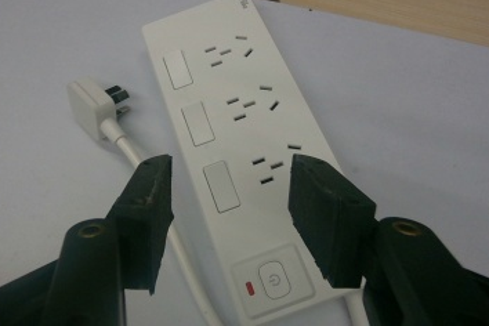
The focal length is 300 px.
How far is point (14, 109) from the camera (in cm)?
24.4
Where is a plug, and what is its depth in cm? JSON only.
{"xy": [93, 101], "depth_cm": 19.5}
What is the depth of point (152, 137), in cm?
22.1
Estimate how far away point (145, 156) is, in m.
0.22
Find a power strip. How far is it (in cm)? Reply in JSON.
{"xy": [243, 120], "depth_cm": 18.9}
